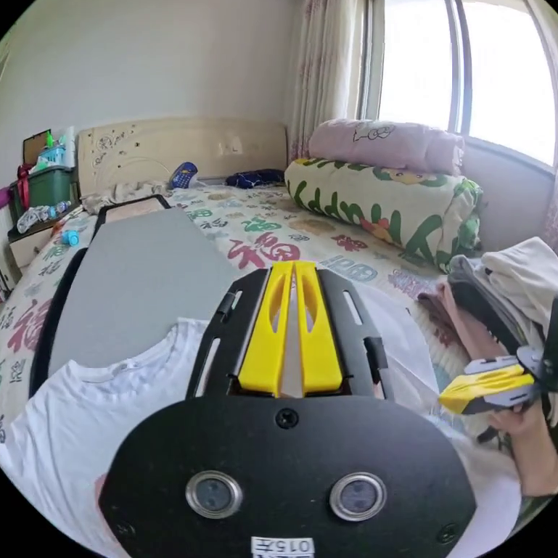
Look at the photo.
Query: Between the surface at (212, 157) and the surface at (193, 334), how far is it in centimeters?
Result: About 248.9 centimetres
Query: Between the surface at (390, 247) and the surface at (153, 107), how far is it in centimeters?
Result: About 288.5 centimetres
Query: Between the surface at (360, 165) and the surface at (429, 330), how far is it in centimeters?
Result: About 102.7 centimetres
